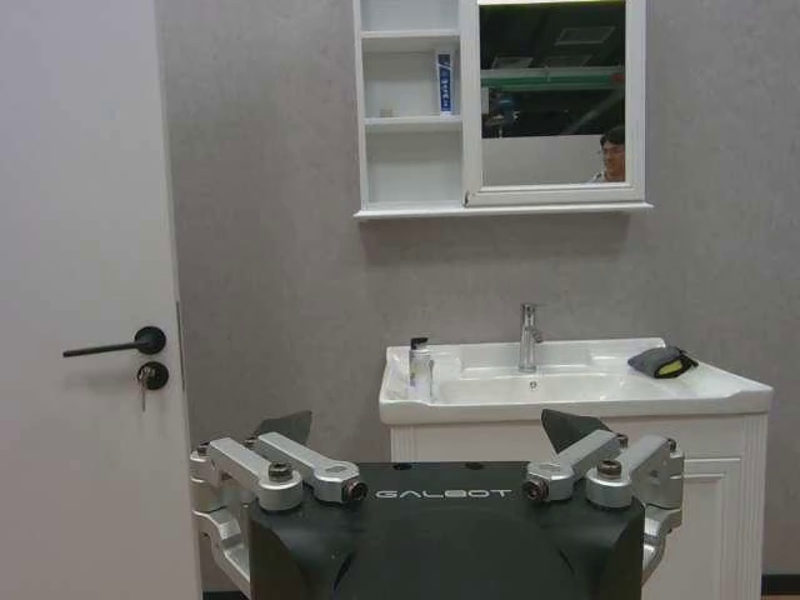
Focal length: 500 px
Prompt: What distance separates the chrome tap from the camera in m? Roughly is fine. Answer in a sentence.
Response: The distance between the lens and the chrome tap is 1.3 m.

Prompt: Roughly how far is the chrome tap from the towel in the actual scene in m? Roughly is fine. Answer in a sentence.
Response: A string stretched from the chrome tap to the towel would measure 0.3 m.

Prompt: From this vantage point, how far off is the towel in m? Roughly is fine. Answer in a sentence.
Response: The towel is at a depth of 1.2 m.

